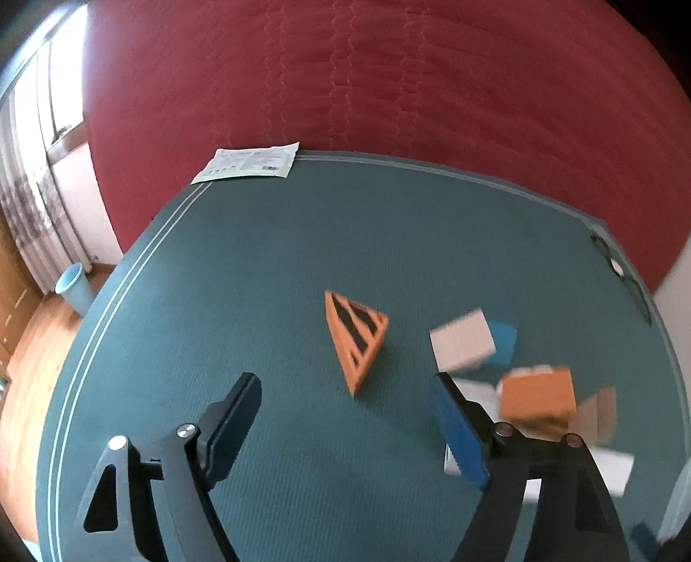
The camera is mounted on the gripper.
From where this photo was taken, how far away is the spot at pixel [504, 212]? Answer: 288 millimeters
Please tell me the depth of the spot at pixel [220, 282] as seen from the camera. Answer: 197 millimeters
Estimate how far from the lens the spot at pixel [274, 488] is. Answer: 112 millimeters
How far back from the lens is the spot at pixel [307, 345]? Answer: 168 millimeters
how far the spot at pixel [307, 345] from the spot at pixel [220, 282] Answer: 93 millimeters
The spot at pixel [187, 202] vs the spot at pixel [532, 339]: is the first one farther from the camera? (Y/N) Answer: Y
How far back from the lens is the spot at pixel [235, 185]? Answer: 295 millimeters
